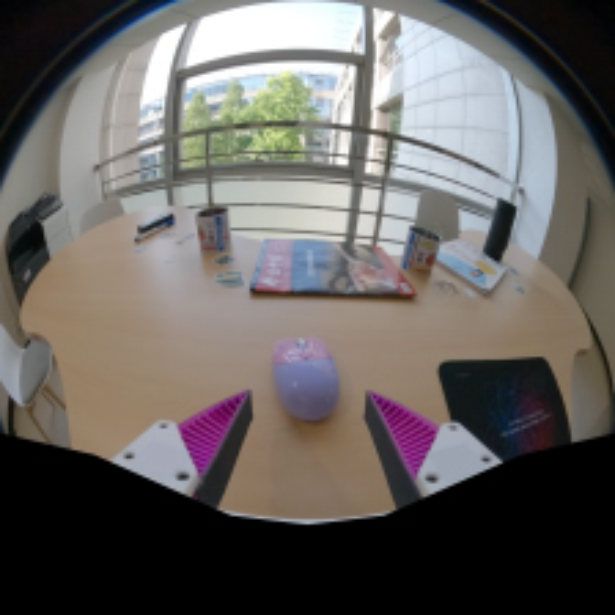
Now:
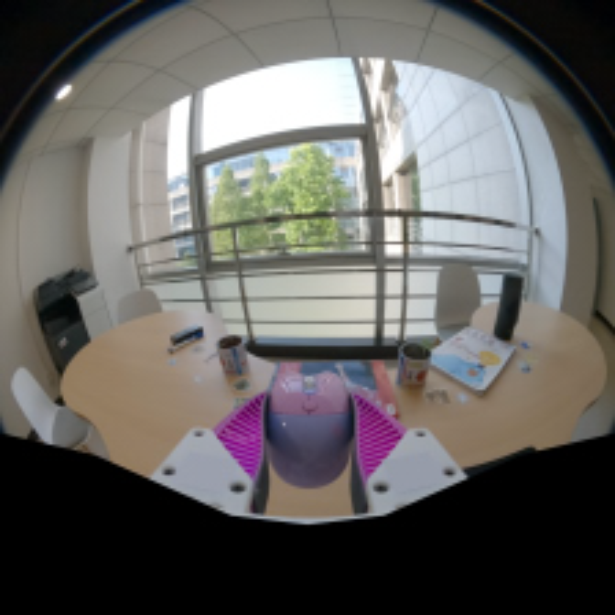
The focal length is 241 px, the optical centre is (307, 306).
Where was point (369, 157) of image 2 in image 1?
[362, 80]
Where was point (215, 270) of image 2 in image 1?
[183, 177]
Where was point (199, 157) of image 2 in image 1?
[181, 71]
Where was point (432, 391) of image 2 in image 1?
[440, 280]
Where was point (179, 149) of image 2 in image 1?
[162, 68]
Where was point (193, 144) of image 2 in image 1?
[178, 60]
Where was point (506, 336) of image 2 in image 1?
[496, 256]
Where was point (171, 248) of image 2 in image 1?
[137, 161]
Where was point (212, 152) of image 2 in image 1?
[196, 66]
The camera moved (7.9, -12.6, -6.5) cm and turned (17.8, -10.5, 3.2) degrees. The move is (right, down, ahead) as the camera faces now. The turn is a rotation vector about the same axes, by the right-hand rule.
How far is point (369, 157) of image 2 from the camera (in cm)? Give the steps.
Same point in image 1: (362, 80)
Lens distortion: too large to triangulate
Depth ≈ 148.6 cm
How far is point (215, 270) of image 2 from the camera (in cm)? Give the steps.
Same point in image 1: (183, 177)
Lens distortion: too large to triangulate
Depth ≈ 205.7 cm
